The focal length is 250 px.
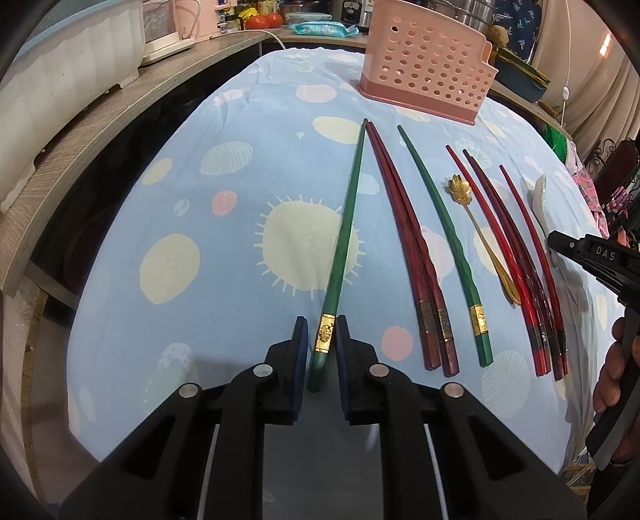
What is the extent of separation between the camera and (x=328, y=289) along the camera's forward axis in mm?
136

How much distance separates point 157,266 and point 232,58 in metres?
0.448

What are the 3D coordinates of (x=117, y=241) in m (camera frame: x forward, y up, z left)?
(0.142, 0.014, 0.157)

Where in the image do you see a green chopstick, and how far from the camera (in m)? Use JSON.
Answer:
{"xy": [343, 248], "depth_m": 0.150}

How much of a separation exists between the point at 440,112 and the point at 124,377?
1.411 feet

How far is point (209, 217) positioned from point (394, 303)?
0.130 metres

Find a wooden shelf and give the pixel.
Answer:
[100, 132]

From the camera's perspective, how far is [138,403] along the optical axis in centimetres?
9.1

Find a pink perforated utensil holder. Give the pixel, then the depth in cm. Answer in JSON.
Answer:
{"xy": [426, 74], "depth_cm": 22.3}

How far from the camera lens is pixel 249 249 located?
0.144 m

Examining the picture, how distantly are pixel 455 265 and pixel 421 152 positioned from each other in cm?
12.7

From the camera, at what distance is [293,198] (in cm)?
16.6

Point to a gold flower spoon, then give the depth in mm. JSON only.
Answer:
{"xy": [464, 190], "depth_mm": 178}

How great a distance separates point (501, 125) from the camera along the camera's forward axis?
0.312m

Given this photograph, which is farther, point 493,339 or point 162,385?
point 493,339

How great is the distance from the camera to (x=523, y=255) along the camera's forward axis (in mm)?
161

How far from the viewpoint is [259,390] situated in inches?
2.53

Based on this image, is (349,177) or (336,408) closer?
(336,408)

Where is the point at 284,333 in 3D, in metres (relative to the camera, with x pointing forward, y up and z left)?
(0.122, -0.038, 0.019)

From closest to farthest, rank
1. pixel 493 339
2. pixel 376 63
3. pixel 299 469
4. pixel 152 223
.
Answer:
pixel 299 469
pixel 493 339
pixel 152 223
pixel 376 63

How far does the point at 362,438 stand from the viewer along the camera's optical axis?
97 millimetres
